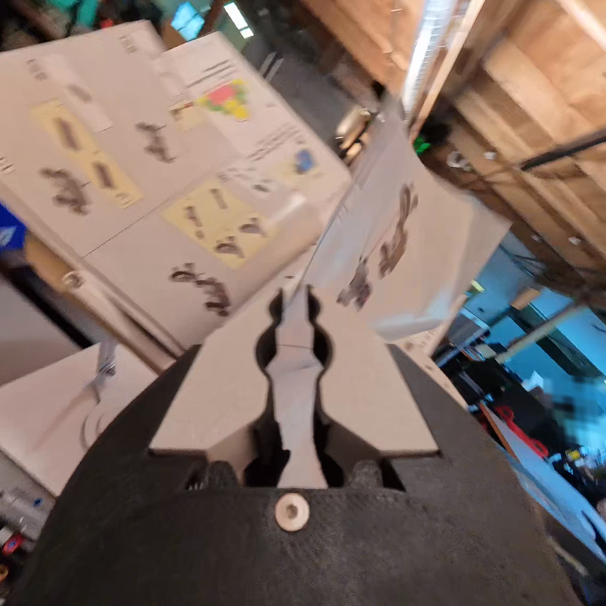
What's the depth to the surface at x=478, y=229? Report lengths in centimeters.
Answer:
20.8 cm
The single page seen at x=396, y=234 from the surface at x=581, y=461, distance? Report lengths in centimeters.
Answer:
430.8 cm
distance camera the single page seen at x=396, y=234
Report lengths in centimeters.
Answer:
17.8 cm
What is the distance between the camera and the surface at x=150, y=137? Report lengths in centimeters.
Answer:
26.4 cm
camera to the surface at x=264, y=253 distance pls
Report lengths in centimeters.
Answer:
25.9 cm
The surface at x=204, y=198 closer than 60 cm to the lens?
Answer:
Yes
